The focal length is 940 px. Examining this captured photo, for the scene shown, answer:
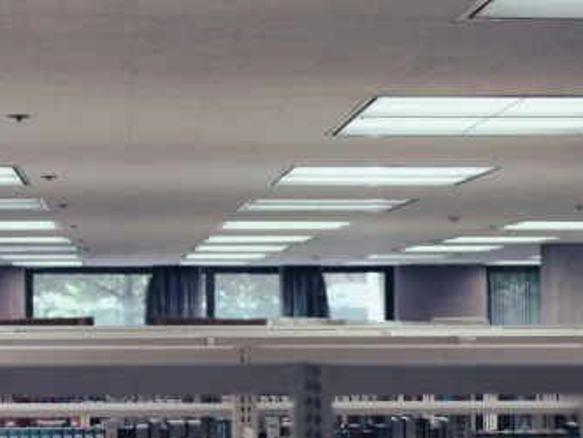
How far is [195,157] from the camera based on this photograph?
626 centimetres

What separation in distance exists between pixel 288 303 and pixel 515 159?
47.8 feet

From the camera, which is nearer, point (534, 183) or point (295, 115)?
point (295, 115)

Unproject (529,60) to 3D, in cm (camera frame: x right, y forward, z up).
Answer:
(96, 400, 64)

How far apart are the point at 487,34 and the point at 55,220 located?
24.9 feet

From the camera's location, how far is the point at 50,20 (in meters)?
3.25

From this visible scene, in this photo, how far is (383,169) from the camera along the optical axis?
7.13 metres

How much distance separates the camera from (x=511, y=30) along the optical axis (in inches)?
141

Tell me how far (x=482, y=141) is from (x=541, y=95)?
1199 millimetres

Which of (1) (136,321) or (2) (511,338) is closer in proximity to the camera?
(2) (511,338)

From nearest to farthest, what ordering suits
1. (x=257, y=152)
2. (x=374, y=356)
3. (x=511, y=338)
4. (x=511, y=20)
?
1. (x=374, y=356)
2. (x=511, y=20)
3. (x=511, y=338)
4. (x=257, y=152)

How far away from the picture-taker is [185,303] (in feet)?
67.8

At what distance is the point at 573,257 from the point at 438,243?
1.90m

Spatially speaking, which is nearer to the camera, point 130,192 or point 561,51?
point 561,51

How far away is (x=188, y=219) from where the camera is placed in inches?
411

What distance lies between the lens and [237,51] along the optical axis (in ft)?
12.3

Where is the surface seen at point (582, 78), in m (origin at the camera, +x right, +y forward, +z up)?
(1.27, 4.32, 0.61)

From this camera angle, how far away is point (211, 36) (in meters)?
3.51

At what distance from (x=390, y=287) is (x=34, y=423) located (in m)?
16.5

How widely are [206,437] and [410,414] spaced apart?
74 cm

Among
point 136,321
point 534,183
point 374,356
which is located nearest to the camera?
point 374,356

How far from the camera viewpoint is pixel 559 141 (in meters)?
5.95

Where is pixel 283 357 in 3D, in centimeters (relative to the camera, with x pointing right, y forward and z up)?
(-3, 309, -46)
